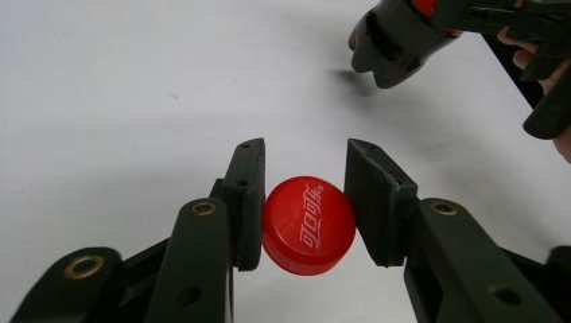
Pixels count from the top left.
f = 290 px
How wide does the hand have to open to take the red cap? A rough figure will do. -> 3 cm
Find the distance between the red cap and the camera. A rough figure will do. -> 9 cm
